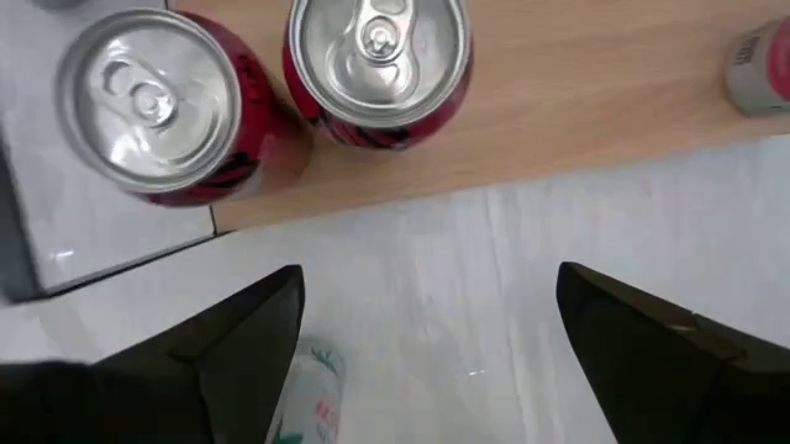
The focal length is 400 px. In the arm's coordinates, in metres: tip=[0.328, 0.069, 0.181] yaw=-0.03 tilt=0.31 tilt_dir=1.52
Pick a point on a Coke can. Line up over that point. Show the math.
Coke can: at (182, 128)
Where the gripper would land: (405, 233)
Gap right in the picture ≈ -0.074 m
Gap up in the picture ≈ 0.046 m
Picture right, in the arm's axes = (cos(yaw), sin(yaw)) = (cos(-0.03), sin(-0.03)) = (1.000, -0.030)
Picture up, in the arm's axes = (-sin(yaw), cos(yaw)) = (0.030, 1.000)
Move = gap right × picture right + gap up × picture up = -0.074 × (1.000, -0.030) + 0.046 × (0.030, 1.000) = (-0.073, 0.048) m
Goal = tip + move = (0.328, 0.069) + (-0.073, 0.048) = (0.255, 0.117) m
Distance to move = √((-0.073)² + 0.048²) = 0.087 m
Lined up before the move (within 0.02 m)? 0.087 ≥ 0.02, so no
